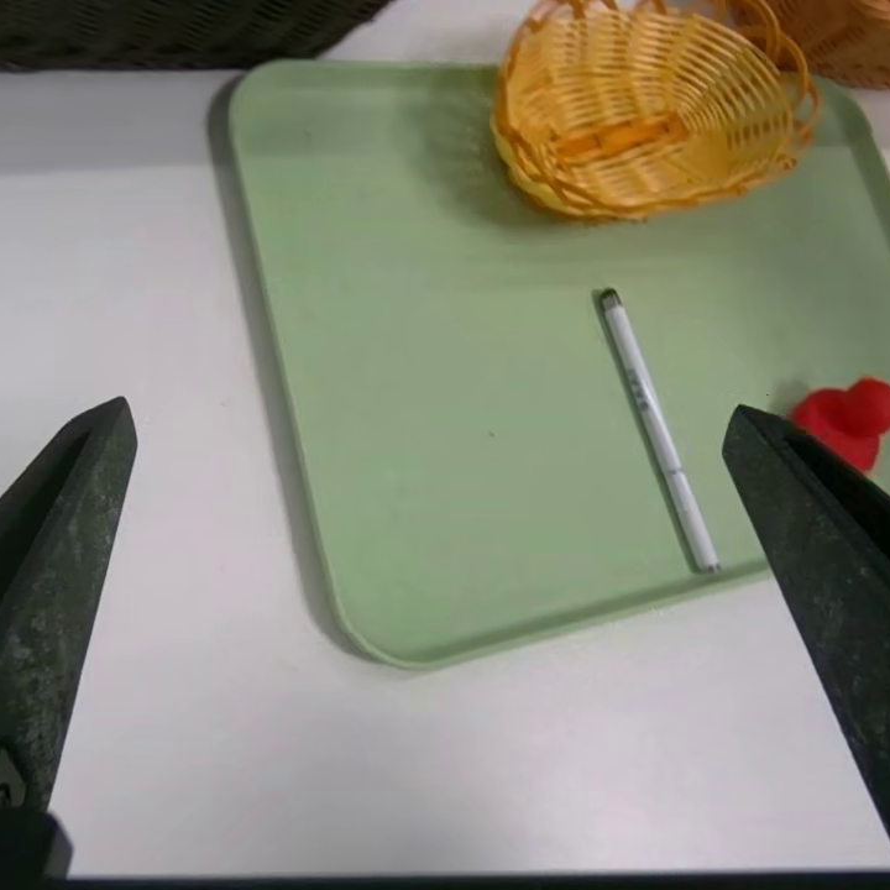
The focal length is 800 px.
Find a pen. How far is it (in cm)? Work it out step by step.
Location: (655, 427)
Edges: (605, 290), (710, 571)
Span in pixels = sqrt((710 - 605)^2 + (571 - 290)^2) = 300 px
True span: about 13.8 cm
Depth = focal length * true span / span in pixels = 800 * 13.8 / 300 = 36.8 cm
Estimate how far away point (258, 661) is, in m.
0.292
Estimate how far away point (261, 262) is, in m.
0.327
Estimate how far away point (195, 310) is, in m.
0.323
